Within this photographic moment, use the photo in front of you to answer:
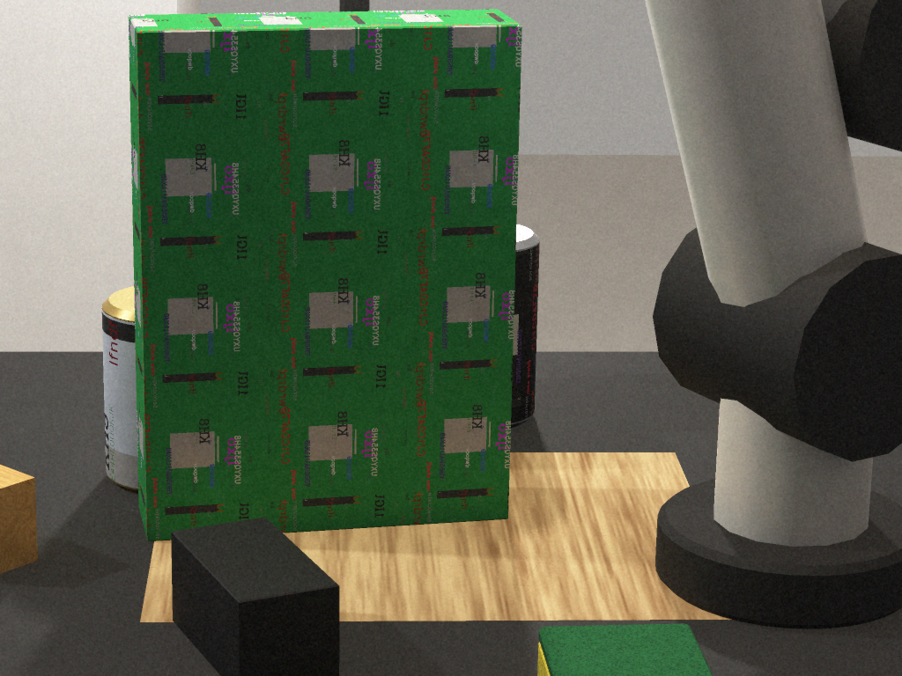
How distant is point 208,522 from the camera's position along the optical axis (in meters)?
1.291

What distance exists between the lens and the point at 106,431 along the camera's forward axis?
4.477 ft

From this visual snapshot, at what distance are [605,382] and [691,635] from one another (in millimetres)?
492

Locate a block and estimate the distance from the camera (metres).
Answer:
(255,601), 1.091 metres

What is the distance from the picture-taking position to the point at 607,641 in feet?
3.572

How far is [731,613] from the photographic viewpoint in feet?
3.924

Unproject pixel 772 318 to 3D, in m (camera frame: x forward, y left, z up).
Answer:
(1.156, -0.159, 0.010)

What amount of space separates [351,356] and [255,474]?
0.085 m

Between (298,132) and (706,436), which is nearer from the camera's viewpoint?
(298,132)

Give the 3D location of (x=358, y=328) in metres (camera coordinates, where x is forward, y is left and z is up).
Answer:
(1.277, 0.051, 0.005)

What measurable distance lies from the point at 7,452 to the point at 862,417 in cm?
53.8

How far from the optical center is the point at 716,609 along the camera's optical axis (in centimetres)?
120.1

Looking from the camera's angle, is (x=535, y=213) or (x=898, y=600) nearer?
(x=898, y=600)

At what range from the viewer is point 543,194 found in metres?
5.472

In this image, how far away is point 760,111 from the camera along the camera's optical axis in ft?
3.664

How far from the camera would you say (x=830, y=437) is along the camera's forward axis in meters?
1.164

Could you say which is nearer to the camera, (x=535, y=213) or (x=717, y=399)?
(x=717, y=399)

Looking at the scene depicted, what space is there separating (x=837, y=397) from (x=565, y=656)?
0.202 metres
